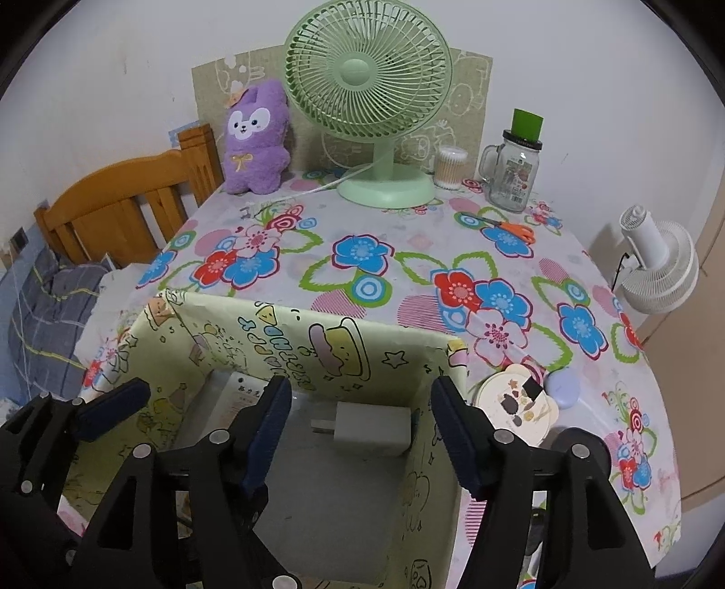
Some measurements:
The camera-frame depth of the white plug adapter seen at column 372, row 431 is 153 mm.
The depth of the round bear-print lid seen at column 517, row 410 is 191 mm.
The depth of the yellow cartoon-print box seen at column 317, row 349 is 154 mm.
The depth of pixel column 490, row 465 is 62 mm.
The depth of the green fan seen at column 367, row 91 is 251 mm.
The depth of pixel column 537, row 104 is 367 mm.
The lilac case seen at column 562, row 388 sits 199 mm from the camera.
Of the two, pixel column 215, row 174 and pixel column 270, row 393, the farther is pixel column 215, row 174.
